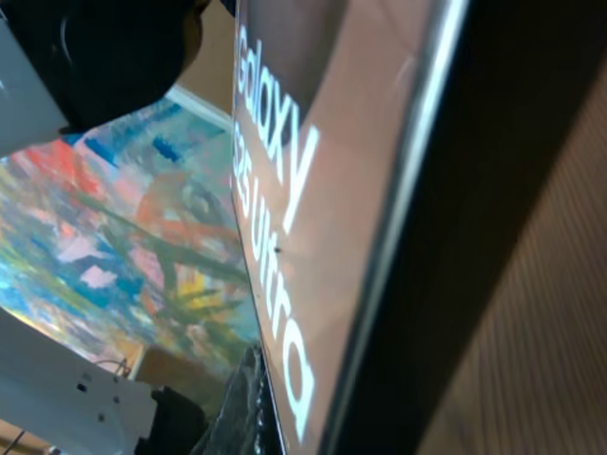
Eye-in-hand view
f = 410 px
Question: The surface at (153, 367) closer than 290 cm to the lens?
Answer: Yes

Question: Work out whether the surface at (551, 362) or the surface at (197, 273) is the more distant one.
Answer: surface at (197, 273)

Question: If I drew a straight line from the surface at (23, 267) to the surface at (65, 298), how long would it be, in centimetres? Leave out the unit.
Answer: 17.7

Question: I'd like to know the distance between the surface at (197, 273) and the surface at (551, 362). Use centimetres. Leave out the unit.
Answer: 98.1

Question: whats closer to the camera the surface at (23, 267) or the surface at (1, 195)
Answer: surface at (1, 195)

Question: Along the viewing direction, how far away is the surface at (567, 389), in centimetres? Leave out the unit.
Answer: 23.9

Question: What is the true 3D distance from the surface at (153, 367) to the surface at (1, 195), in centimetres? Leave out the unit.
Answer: 90.2

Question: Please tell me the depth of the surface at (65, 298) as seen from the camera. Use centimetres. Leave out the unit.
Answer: 134.8

